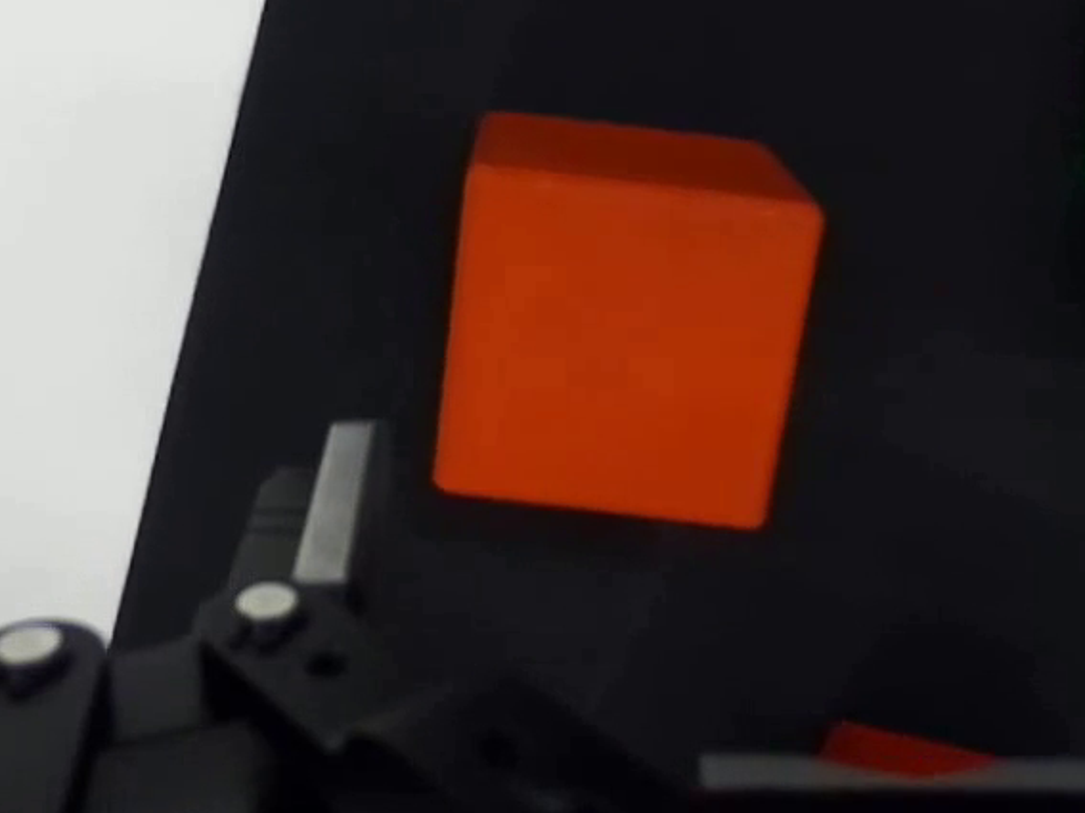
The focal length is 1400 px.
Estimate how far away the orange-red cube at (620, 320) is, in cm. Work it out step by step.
Actual span ≈ 4.9 cm
Edges: (451, 300), (802, 342)
Apparent span = sqrt((802 - 451)^2 + (342 - 300)^2) = 354 px
Depth = focal length * actual span / apparent span = 1400 * 4.9 / 354 = 19.4 cm
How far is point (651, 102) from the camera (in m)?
0.245
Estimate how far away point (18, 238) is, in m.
0.262
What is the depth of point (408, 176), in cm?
25.1
